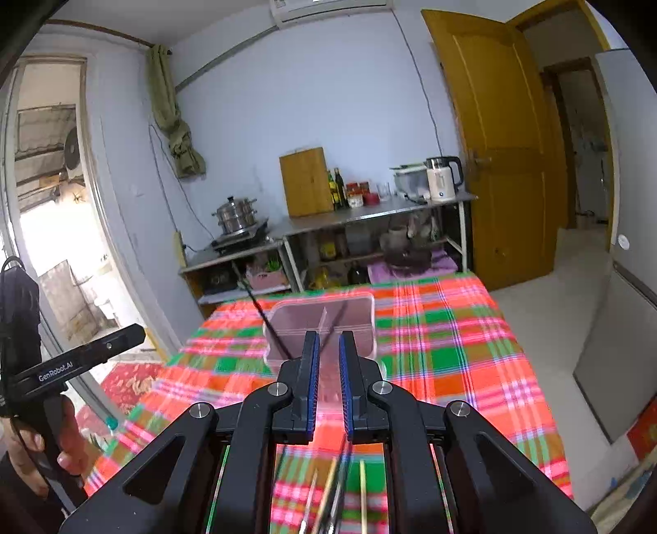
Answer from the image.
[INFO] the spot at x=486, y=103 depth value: 100.7 centimeters
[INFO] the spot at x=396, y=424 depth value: 6.0 centimeters
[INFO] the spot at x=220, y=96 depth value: 138.7 centimeters
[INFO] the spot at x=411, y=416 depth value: 6.3 centimeters
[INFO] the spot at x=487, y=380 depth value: 28.9 centimeters
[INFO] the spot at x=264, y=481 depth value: 4.3 centimeters
